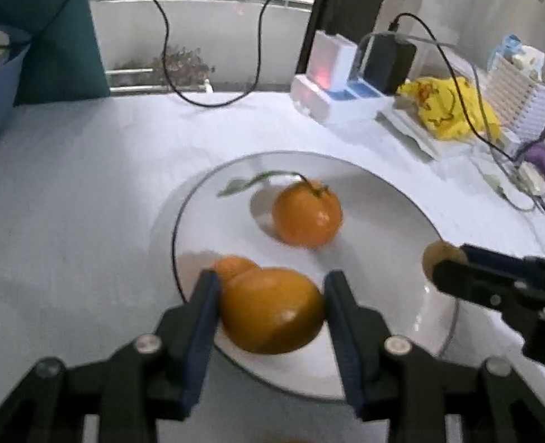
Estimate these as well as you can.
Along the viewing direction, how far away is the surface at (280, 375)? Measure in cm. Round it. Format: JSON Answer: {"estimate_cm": 15}
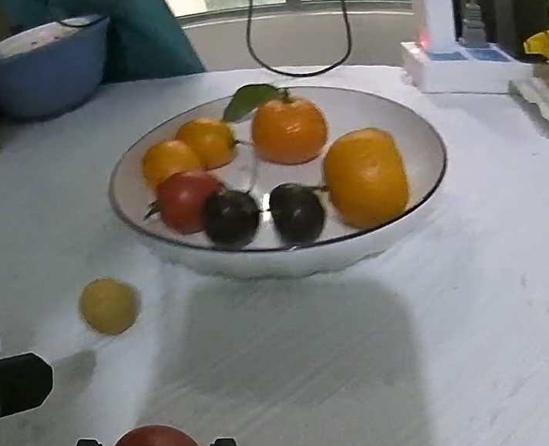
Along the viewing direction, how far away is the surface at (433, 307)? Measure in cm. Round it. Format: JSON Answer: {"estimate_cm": 18}
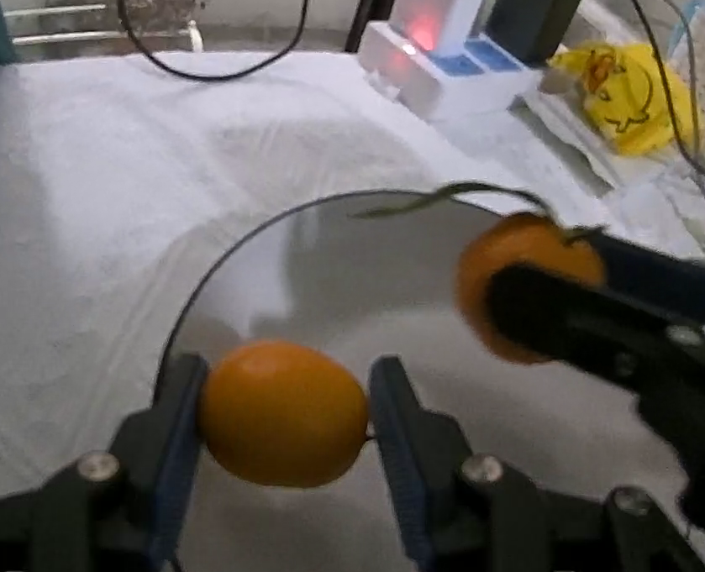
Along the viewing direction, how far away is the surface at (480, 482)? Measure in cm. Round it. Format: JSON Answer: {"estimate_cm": 8}
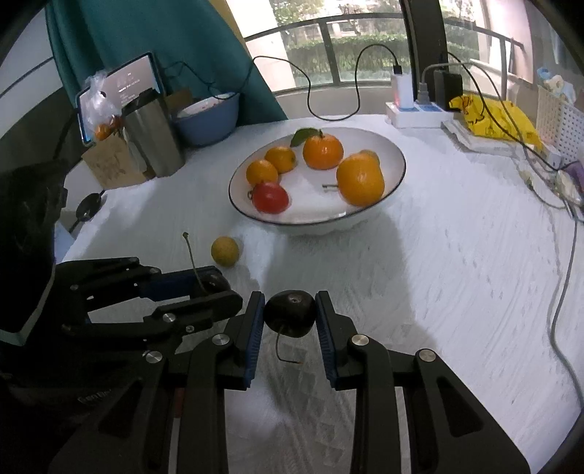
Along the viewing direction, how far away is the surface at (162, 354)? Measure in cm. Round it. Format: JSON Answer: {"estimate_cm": 7}
